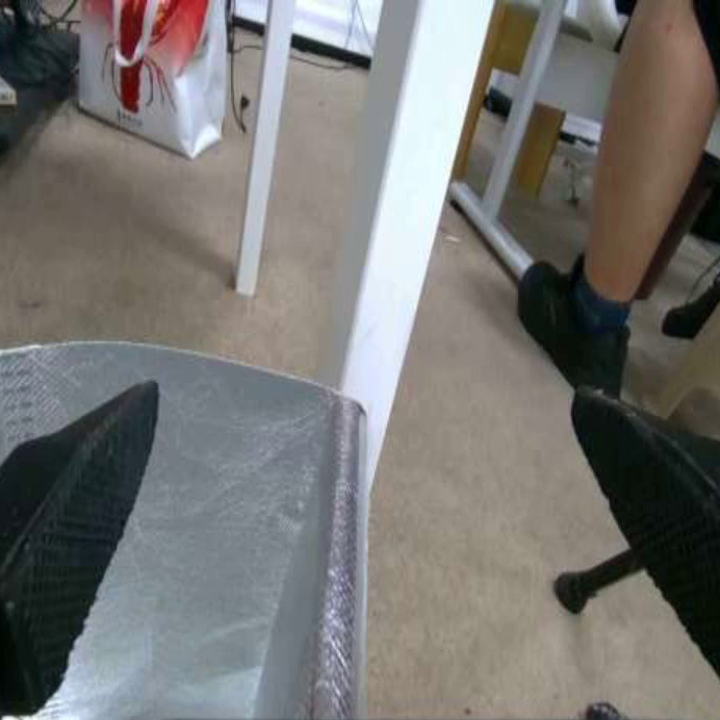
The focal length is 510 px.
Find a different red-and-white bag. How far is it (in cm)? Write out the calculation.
Position in the image: (153, 81)
Endpoints: (79, 78), (225, 78)
Span in pixels = 225 - 79 = 146 px
True span ~ 33.1 cm
Depth = focal length * true span / span in pixels = 510 * 33.1 / 146 = 115.6 cm
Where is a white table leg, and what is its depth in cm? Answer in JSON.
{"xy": [431, 40], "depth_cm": 16.3}
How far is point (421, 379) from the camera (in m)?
0.775
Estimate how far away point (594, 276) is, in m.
0.839
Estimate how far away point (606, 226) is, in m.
0.799
